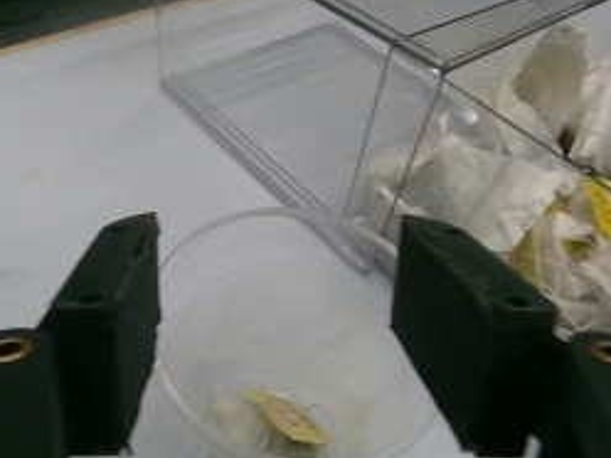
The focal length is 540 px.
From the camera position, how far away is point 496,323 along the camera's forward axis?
0.075 metres

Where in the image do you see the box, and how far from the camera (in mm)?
(392, 67), 191 mm

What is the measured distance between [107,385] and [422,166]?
19.0 cm

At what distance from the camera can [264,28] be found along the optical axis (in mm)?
233

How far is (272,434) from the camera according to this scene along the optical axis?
0.171 meters

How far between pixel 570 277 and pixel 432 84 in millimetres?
81

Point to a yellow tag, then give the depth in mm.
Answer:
(277,417), 171 mm

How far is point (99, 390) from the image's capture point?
71mm

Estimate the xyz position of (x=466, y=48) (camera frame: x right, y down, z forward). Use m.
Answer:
(0.053, -0.061, 0.188)

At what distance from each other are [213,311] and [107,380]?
0.277ft

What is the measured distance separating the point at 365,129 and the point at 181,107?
5.96 inches

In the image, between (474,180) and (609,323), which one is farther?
(474,180)

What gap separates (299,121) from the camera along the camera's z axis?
244 millimetres

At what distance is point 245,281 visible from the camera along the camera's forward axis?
6.16 inches

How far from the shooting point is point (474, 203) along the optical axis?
0.218 meters

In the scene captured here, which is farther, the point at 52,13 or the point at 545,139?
the point at 52,13

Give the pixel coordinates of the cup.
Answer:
(296,338)

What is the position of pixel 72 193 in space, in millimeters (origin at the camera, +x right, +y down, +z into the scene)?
(-121, -19, 265)

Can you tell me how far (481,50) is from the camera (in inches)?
7.40

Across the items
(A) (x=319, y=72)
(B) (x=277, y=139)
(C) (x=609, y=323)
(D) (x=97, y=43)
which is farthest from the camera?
(D) (x=97, y=43)
